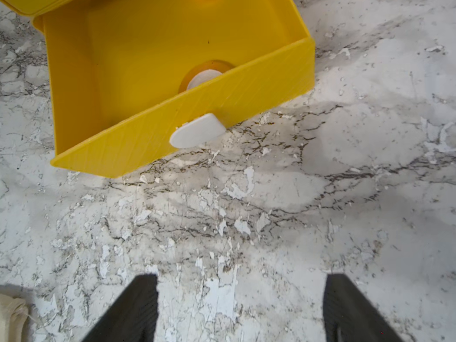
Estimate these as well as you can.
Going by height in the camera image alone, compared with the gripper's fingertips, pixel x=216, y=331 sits lower.
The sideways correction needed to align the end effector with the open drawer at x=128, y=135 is 6.9 cm left.
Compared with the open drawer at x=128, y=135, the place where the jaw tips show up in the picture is lower.
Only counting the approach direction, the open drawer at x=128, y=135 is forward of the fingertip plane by 10.6 cm.
